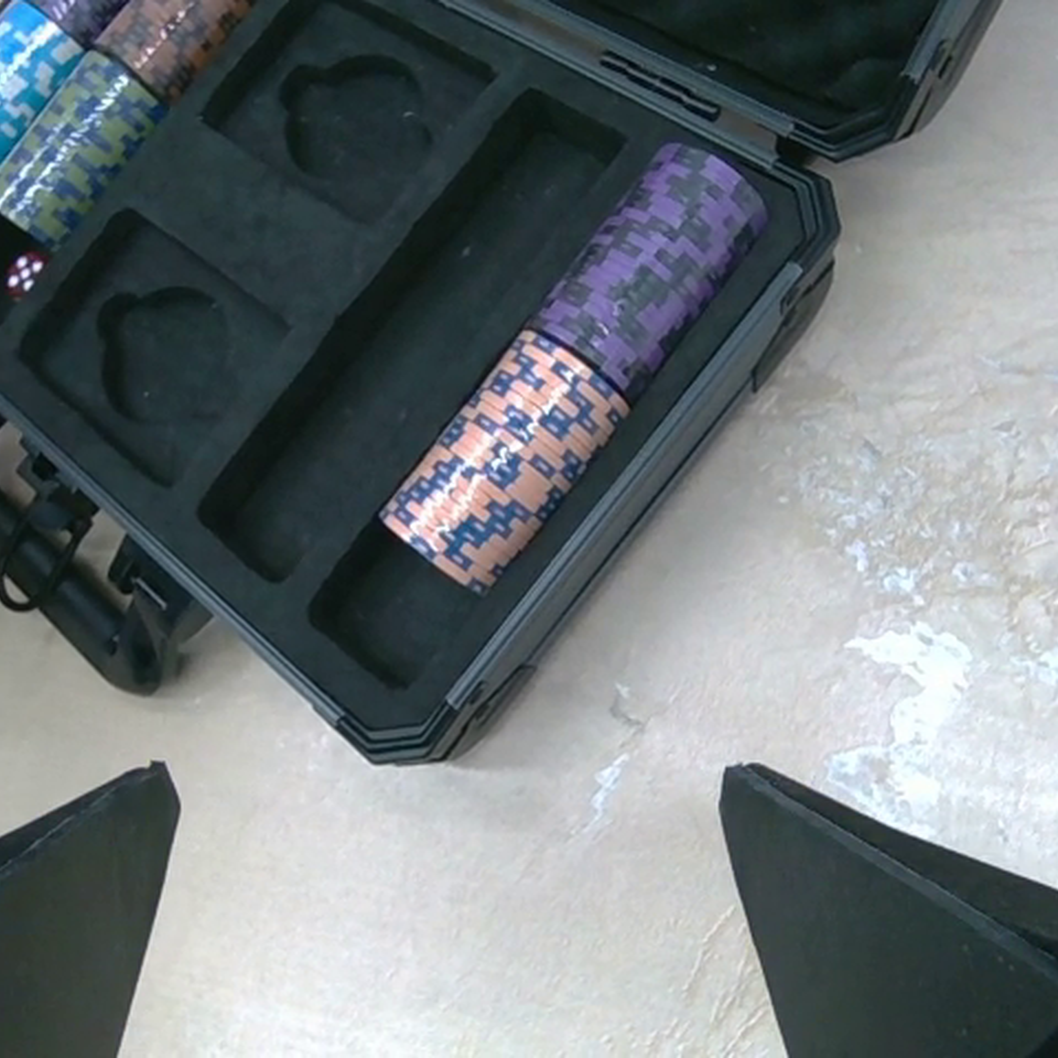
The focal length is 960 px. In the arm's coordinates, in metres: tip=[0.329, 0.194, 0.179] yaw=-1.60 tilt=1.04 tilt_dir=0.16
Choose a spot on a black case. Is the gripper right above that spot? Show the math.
Black case: at (305, 281)
Spot straight below the gripper: (614, 795)
Error right in the picture ≈ -0.083 m
Error up in the picture ≈ 0.161 m
Picture right, in the arm's axes = (cos(yaw), sin(yaw)) = (cos(-1.60), sin(-1.60)) = (-0.029, -1.000)
Picture up, in the arm's axes = (-sin(yaw), cos(yaw)) = (1.000, -0.029)
Move = error right · picture right + error up · picture up = -0.083 · (-0.029, -1.000) + 0.161 · (1.000, -0.029) = (0.163, 0.078) m
New position = tip + move = (0.329, 0.194) + (0.163, 0.078) = (0.492, 0.272) m
Distance to move = √(0.163² + 0.078²) = 0.181 m
Lined up (within 0.02 m)? 0.181 ≥ 0.02, so no
